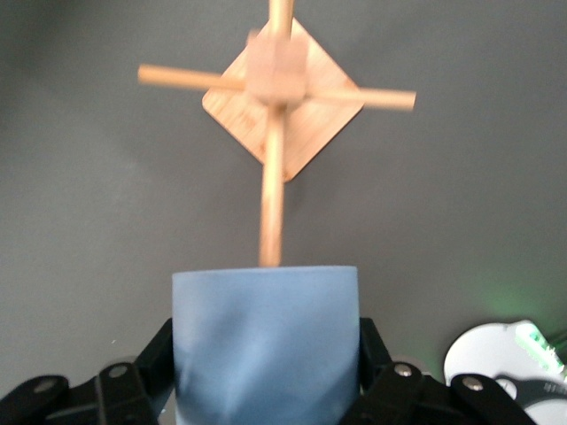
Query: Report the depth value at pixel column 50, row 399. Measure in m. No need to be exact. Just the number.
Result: 0.10
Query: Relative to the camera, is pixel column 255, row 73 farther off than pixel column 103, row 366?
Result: no
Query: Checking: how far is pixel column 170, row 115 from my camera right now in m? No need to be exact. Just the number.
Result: 0.47
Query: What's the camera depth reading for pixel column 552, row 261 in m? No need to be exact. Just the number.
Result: 0.53
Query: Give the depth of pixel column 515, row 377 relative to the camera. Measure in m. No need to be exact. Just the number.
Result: 0.46
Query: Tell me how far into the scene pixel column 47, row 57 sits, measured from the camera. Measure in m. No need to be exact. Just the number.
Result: 0.45
